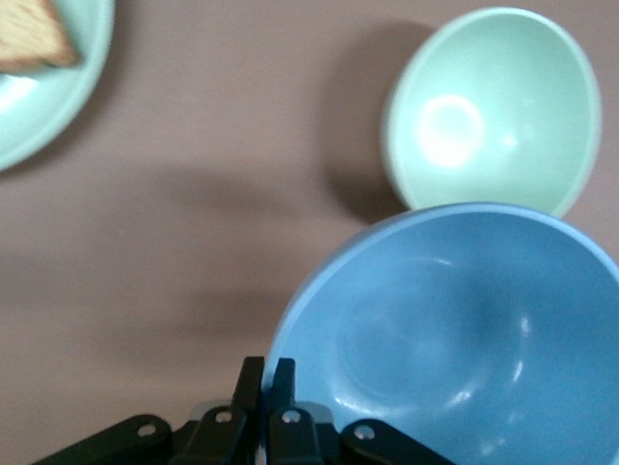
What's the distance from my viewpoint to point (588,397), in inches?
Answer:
6
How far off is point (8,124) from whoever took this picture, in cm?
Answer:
23
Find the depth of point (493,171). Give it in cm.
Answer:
31
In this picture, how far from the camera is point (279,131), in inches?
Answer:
11
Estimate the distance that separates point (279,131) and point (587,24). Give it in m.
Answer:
0.24
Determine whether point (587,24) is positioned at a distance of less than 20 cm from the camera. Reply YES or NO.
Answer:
NO.
